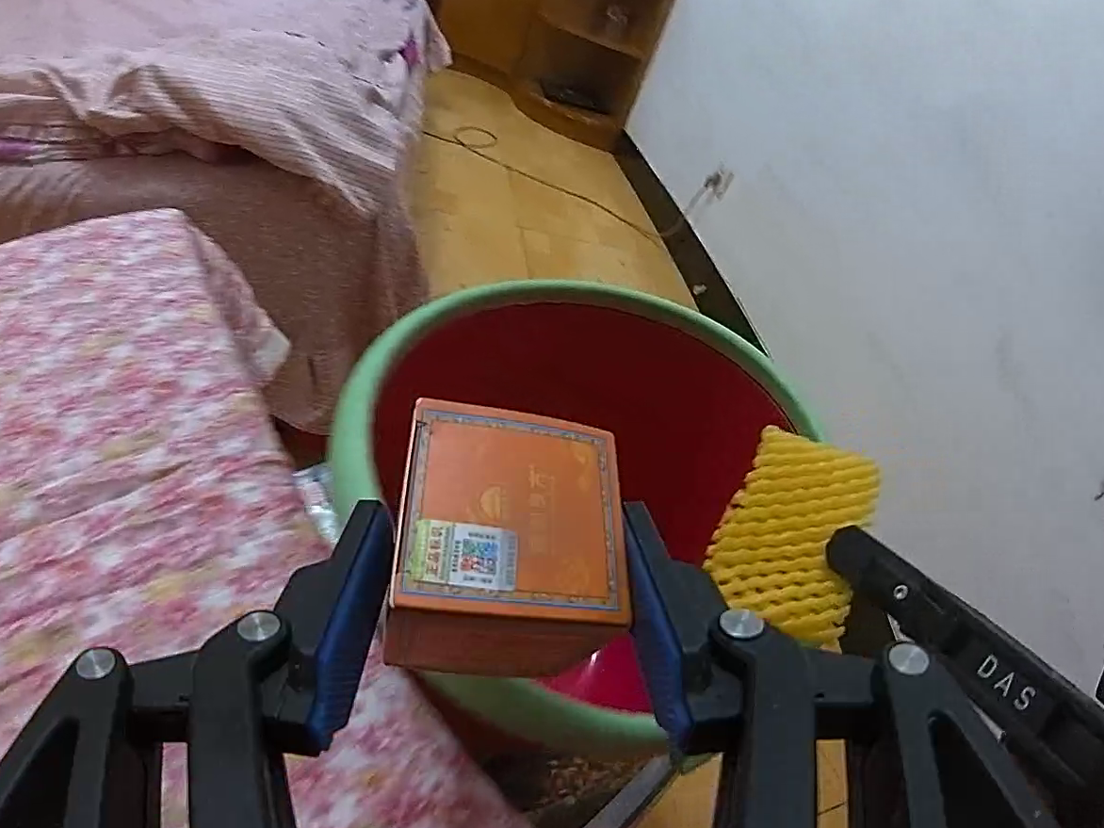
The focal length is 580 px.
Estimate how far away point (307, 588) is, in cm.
8.3
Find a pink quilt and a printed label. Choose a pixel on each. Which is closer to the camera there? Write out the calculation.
Pink quilt: pixel (56, 413), depth ≈ 19.5 cm
Printed label: pixel (455, 553), depth ≈ 9.3 cm
Compare the depths: 9.3 < 19.5
Closer: printed label
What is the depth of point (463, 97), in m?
2.32
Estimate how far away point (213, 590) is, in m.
0.17
